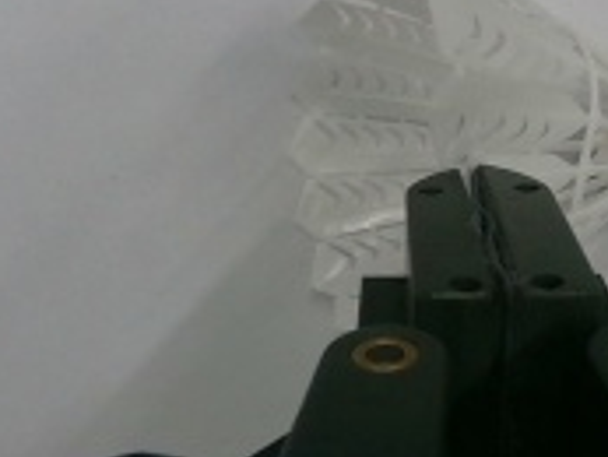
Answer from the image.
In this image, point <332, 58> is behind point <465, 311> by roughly six centimetres.
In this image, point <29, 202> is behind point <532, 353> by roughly six centimetres.
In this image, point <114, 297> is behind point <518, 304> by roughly six centimetres.
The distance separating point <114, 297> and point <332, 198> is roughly four centimetres.
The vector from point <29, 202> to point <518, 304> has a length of nine centimetres.
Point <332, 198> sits thirteen centimetres from the camera.
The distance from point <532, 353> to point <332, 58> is eight centimetres.
